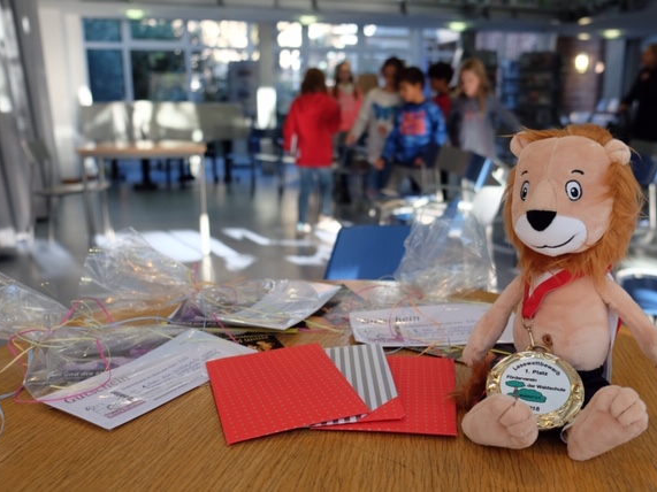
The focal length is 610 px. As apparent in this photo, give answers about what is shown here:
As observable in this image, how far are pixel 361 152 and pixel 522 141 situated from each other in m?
5.97

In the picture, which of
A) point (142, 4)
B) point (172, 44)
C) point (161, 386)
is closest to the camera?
point (161, 386)

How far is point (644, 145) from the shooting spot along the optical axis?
13.8ft

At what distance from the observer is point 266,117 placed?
10796mm

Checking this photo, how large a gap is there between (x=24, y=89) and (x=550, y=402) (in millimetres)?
6101

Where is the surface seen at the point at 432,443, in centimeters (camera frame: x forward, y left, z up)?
(76, -13, -25)

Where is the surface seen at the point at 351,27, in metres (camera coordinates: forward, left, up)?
(11.54, -0.44, 4.16)

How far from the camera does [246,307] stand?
4.08ft

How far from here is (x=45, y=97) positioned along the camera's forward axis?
245 inches

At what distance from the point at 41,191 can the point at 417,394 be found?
492cm

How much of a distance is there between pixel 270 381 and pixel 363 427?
0.18m

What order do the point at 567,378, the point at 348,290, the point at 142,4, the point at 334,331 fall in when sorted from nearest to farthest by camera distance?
the point at 567,378, the point at 334,331, the point at 348,290, the point at 142,4

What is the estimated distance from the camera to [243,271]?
158 inches

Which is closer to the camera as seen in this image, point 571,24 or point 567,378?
point 567,378

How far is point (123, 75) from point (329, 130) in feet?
21.6

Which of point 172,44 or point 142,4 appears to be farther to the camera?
point 172,44

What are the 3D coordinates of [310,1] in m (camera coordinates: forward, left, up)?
(9.31, 0.28, 3.74)

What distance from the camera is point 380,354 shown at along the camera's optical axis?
1.00 meters

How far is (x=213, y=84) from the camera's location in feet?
36.2

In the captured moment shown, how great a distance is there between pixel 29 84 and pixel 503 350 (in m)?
5.95

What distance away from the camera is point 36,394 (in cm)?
89

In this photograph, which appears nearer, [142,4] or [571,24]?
[142,4]

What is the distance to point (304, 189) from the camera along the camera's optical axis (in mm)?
5237
